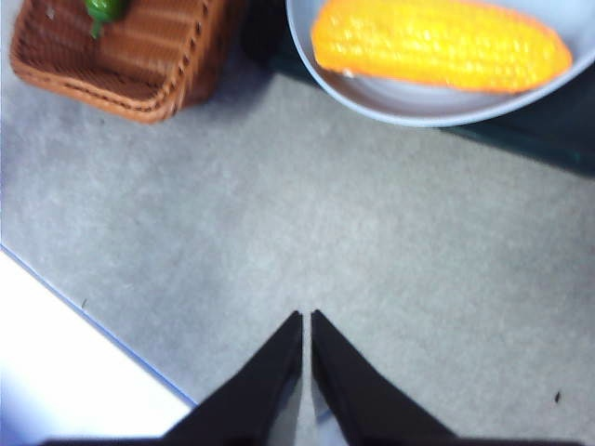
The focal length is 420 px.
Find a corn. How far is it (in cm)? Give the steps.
Location: (469, 45)
Opposite edges: (314, 24), (571, 59)
Span in the image = sqrt((571 - 314)**2 + (59 - 24)**2) = 259 px
Actual span ~ 13.1 cm
Distance from the camera = focal length * actual span / span in the image = 420 * 13.1 / 259 = 21.2 cm
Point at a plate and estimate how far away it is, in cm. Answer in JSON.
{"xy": [389, 101], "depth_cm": 24.9}
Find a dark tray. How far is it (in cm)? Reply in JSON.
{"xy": [552, 130], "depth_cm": 22.3}
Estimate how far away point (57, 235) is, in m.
0.378
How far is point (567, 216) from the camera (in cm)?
21.9
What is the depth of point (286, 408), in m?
0.087
